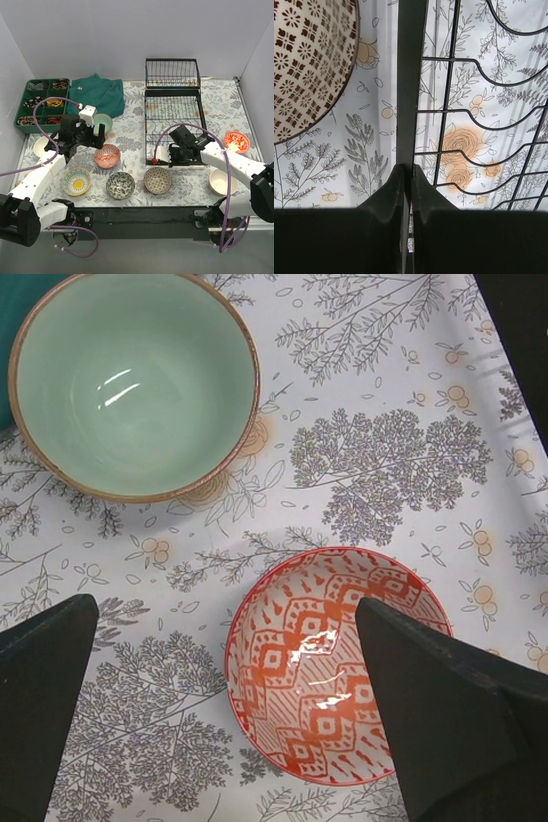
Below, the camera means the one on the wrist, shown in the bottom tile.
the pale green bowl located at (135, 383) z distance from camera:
250 millimetres
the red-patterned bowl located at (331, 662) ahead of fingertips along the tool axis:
39 millimetres
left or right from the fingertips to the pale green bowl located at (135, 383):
left
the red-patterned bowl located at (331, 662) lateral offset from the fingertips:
62 millimetres to the right
